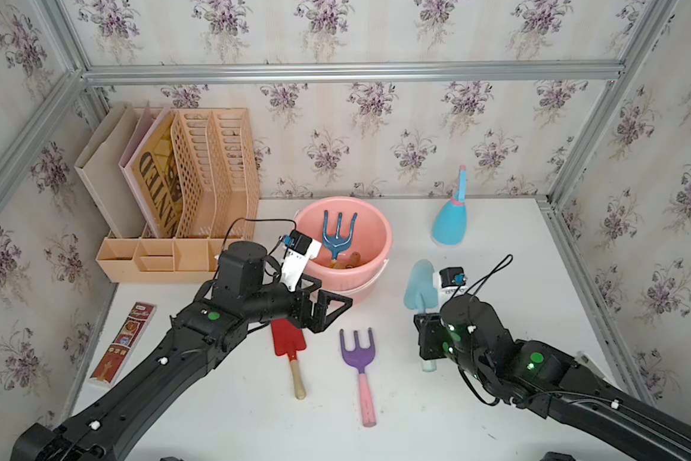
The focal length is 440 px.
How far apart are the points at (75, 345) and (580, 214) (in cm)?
129.9
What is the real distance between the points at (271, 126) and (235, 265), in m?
0.60
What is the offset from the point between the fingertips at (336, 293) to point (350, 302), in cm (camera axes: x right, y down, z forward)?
2.3, 0.9, -4.5
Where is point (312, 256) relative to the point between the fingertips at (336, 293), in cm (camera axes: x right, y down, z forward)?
-3.9, -6.7, -6.6
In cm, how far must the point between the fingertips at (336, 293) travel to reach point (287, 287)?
10.8
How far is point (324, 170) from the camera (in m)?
1.21
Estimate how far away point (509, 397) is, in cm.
54.6
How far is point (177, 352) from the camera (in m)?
0.52
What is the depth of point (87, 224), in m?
1.00
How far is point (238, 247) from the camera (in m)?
0.63
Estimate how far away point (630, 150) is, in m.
1.00
